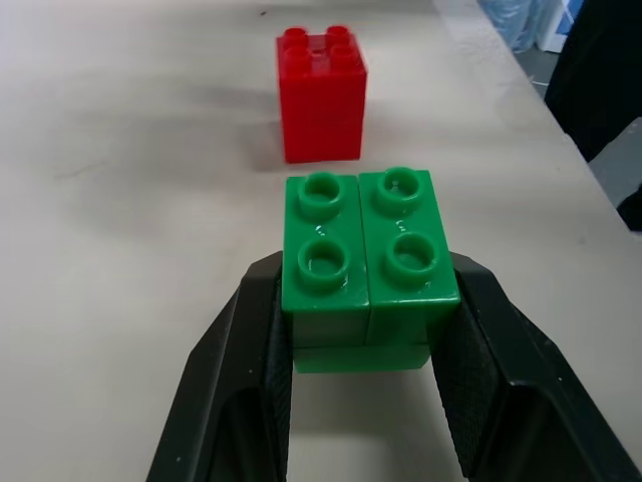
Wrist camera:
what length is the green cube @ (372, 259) It measures roughly 4.7 centimetres.
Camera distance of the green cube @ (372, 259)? Maybe 7.7 centimetres.
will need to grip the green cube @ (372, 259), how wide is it About 3.3 centimetres, judging by the image.
